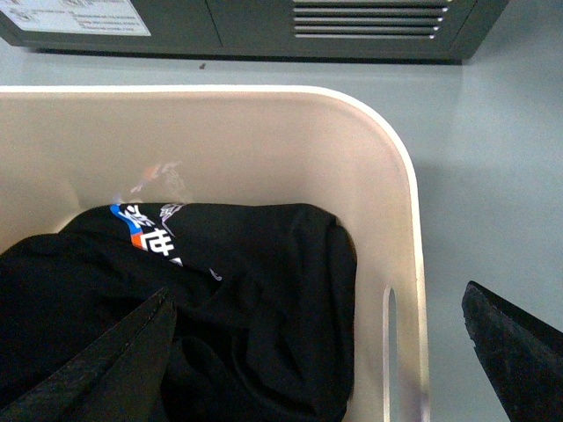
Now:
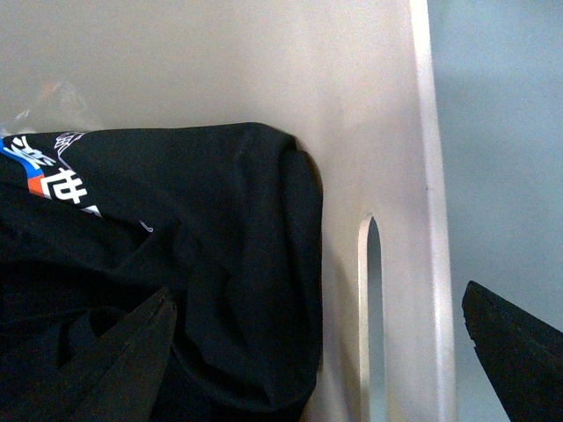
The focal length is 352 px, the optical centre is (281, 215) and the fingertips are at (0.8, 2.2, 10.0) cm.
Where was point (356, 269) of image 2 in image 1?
[381, 318]
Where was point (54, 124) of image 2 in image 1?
[157, 197]
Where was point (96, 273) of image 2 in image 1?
[182, 310]
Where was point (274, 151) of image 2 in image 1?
[321, 227]
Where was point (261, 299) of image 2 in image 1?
[311, 338]
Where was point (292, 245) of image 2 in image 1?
[334, 298]
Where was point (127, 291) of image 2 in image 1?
[205, 327]
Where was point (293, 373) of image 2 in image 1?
[332, 396]
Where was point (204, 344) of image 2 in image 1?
[263, 371]
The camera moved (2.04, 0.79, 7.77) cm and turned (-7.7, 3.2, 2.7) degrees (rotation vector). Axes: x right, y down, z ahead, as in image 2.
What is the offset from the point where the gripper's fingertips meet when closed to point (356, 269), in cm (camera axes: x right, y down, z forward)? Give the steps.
Match in image 1: (381, 318)
Lens distortion: small
Corrected for the turn = (381, 318) rotated by (7.7, -3.2, -2.7) degrees = (361, 263)
Parallax in y = 263 - 269 = -6 px, too small to triangulate
Depth ≈ 12.4 cm
Right of the camera = (x - centre x) * depth / focal length = (356 - 281) * 12.4 / 352 = 2.6 cm
Down from the camera = (y - centre y) * depth / focal length = (269 - 215) * 12.4 / 352 = 1.9 cm
From the fingertips = (right, down, depth) - fingertips = (2.6, 1.9, 12.4) - (0.8, 2.2, 10.0) = (1.8, -0.3, 2.4) cm
Between the fingers? no
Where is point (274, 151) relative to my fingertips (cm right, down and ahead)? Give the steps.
Match in image 1: (321, 227)
Lens distortion: small
Corrected for the turn = (321, 227) rotated by (7.7, -3.2, -2.7) degrees = (301, 178)
Parallax in x = 301 - 274 = 27 px
Pixels from centre = 301 - 281 = 20 px
Depth = (focal length * move right - pixels from centre * move ahead) / parallax = (352 * 2.04 - 20 * 7.77) / 27 = (718.08 - 155.4) / 27 = 562.68 / 27 = 20.8 cm
Right of the camera = (x - centre x) * depth / focal length = (274 - 281) * 20.8 / 352 = -0.4 cm
Down from the camera = (y - centre y) * depth / focal length = (151 - 215) * 20.8 / 352 = -3.8 cm
From the fingertips = (right, down, depth) - fingertips = (-0.4, -3.8, 20.8) - (0.8, 2.2, 10.0) = (-1.2, -6.0, 10.8) cm
Between the fingers? no
